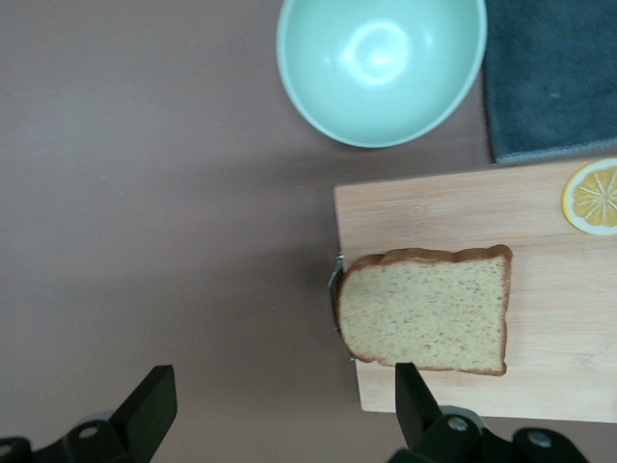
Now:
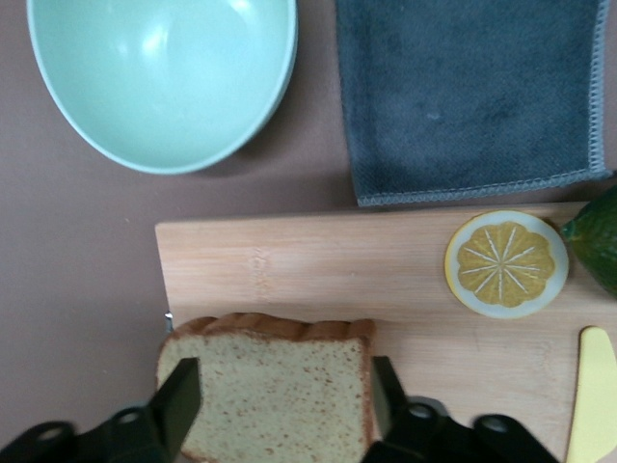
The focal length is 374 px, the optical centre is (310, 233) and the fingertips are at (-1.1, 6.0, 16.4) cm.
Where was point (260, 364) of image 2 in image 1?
[425, 282]
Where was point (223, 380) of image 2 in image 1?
[394, 297]
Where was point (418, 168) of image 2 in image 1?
[541, 133]
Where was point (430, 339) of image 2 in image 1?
[548, 255]
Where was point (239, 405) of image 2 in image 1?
[406, 314]
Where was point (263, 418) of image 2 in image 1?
[424, 322]
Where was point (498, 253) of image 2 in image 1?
[604, 189]
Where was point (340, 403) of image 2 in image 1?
[485, 304]
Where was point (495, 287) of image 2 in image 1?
[600, 213]
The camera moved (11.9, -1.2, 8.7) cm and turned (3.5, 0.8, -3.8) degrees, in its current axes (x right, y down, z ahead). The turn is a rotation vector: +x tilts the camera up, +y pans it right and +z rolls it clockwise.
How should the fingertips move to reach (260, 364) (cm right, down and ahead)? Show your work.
Match in image 1: (425, 282)
Lens distortion: small
With the camera's turn undone = (425, 282) rotated by (-3.5, -0.8, 3.8) degrees = (416, 313)
Parallax in x = 416 - 260 = 156 px
Pixels from centre = 416 - 310 = 106 px
Depth = (focal length * move right - pixels from centre * move ahead) / parallax = (374 * 11.9 - 106 * 8.7) / 156 = (4450.6 - 922.2) / 156 = 3528.4 / 156 = 22.6 cm
Right of the camera = (x - centre x) * depth / focal length = (260 - 310) * 22.6 / 374 = -3.0 cm
Down from the camera = (y - centre y) * depth / focal length = (364 - 233) * 22.6 / 374 = 7.9 cm
Offset = (right, down, depth) - fingertips = (-3.0, 7.9, 22.6) - (-1.1, 6.0, 16.4) = (-1.9, 1.9, 6.2) cm
Between the fingers? no
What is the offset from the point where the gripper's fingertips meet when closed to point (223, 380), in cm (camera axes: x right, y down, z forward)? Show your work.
Match in image 1: (394, 297)
Lens distortion: small
With the camera's turn undone = (394, 297) rotated by (-3.5, -0.8, 3.8) degrees = (384, 326)
Parallax in x = 384 - 223 = 161 px
Pixels from centre = 384 - 310 = 74 px
Depth = (focal length * move right - pixels from centre * move ahead) / parallax = (374 * 11.9 - 74 * 8.7) / 161 = (4450.6 - 643.8) / 161 = 3806.8 / 161 = 23.6 cm
Right of the camera = (x - centre x) * depth / focal length = (223 - 310) * 23.6 / 374 = -5.5 cm
Down from the camera = (y - centre y) * depth / focal length = (380 - 233) * 23.6 / 374 = 9.3 cm
Offset = (right, down, depth) - fingertips = (-5.5, 9.3, 23.6) - (-1.1, 6.0, 16.4) = (-4.4, 3.3, 7.2) cm
Between the fingers? no
